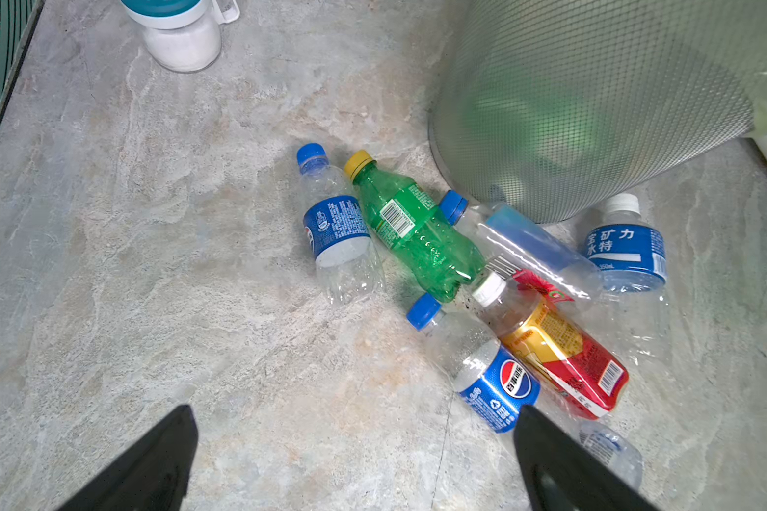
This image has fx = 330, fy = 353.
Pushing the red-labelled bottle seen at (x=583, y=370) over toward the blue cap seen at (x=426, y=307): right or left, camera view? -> left
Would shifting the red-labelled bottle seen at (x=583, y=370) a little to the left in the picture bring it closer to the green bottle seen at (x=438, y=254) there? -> yes
